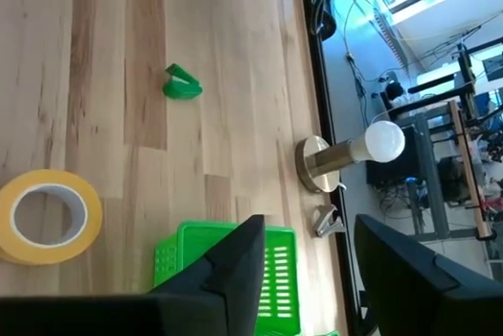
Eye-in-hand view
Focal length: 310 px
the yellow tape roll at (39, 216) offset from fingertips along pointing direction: 0.096 metres.
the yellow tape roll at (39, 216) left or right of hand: Left.
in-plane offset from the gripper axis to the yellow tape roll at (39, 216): Left: 0.184 metres, down: 0.049 metres.
